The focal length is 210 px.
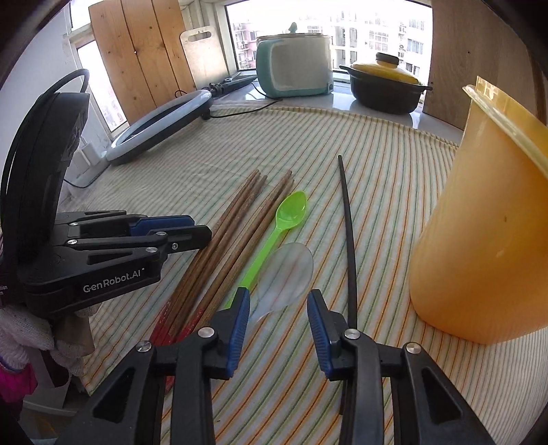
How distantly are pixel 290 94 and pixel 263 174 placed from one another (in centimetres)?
28.4

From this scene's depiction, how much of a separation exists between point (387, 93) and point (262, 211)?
342 mm

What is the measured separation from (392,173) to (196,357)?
24.8 cm

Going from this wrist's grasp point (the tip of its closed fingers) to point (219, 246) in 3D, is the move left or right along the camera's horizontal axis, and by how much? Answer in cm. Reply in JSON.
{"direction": "left", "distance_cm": 4.8}

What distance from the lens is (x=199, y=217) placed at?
0.199m

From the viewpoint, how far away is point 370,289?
5.52 inches

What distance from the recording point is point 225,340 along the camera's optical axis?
0.074m

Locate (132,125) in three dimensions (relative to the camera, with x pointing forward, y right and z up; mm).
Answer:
(382, -357, 283)

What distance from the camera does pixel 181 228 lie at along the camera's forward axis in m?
0.145

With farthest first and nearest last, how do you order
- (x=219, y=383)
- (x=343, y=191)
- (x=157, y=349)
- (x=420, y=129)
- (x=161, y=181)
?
1. (x=420, y=129)
2. (x=161, y=181)
3. (x=343, y=191)
4. (x=219, y=383)
5. (x=157, y=349)

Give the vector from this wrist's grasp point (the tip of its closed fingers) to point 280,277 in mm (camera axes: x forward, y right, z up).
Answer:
(25, 3, 7)

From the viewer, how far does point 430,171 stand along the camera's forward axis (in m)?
0.205

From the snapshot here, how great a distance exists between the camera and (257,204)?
200mm

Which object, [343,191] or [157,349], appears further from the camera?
[343,191]

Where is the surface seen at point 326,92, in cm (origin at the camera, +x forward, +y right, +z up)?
(38.5, 11.6, 32.9)

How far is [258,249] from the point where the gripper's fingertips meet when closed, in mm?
53

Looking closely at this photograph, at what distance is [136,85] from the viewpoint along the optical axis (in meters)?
0.337

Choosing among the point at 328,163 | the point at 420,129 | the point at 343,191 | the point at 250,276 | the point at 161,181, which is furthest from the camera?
the point at 420,129

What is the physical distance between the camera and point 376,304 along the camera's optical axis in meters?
0.133

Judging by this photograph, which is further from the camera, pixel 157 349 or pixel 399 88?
pixel 399 88

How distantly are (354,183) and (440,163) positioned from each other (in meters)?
0.158

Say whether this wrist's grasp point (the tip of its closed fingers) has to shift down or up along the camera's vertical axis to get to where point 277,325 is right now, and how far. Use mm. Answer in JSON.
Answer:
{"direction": "down", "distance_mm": 22}

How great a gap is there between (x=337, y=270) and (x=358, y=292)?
0.023m

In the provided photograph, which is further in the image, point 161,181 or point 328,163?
point 161,181

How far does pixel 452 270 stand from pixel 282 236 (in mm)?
130

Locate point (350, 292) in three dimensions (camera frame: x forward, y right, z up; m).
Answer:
(0.138, 0.053, -0.038)

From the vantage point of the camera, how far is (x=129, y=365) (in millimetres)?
51
